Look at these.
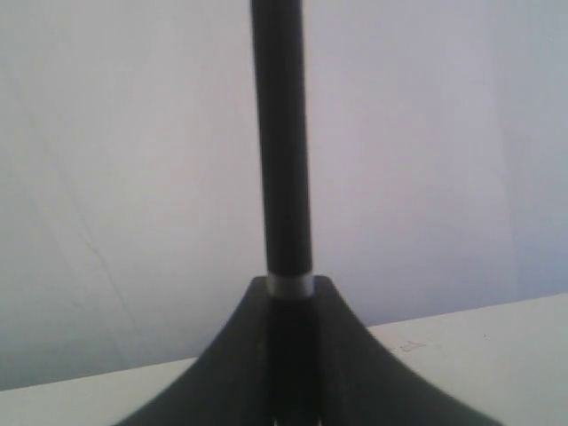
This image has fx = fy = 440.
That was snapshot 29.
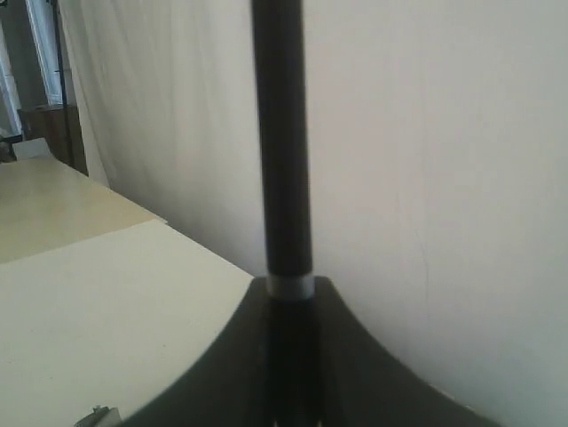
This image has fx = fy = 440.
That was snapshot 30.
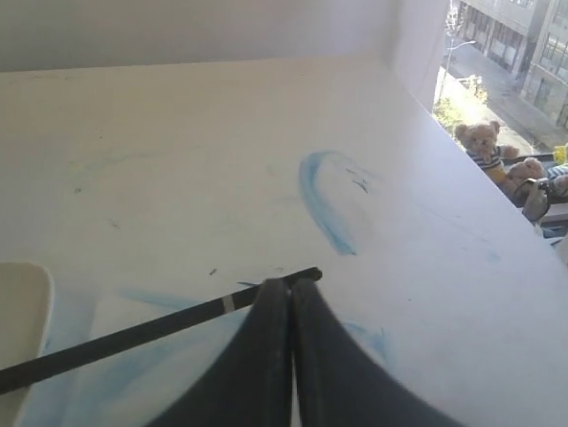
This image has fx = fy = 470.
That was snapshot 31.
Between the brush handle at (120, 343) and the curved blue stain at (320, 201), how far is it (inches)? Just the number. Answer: 8.0
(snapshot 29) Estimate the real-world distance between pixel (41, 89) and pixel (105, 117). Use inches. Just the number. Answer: 2.5
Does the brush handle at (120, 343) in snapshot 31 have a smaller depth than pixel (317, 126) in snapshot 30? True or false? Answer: true
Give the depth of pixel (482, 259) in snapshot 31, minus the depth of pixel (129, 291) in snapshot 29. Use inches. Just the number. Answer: -5.8
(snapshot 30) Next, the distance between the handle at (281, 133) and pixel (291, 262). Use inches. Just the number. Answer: 1.2
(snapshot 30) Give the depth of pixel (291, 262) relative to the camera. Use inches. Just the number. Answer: 3.9
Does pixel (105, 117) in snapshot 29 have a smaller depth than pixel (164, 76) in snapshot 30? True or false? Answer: true
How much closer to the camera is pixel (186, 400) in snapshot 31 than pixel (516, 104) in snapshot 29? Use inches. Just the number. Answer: 13.6
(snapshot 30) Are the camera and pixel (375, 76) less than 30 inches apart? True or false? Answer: true
